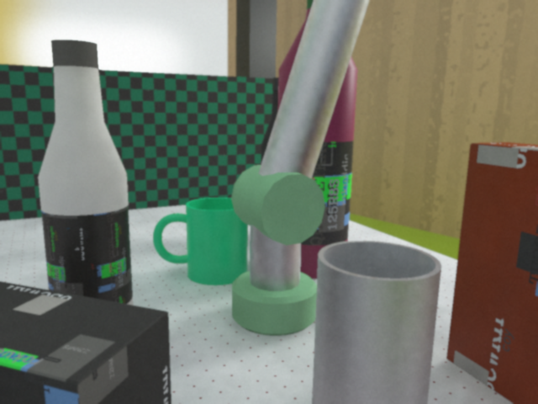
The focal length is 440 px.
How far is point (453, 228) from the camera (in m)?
3.503
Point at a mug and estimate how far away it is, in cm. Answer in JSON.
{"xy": [208, 241], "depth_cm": 46.5}
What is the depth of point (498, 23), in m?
3.068
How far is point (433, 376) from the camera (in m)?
0.318
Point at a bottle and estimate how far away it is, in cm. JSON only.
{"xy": [84, 185], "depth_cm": 29.6}
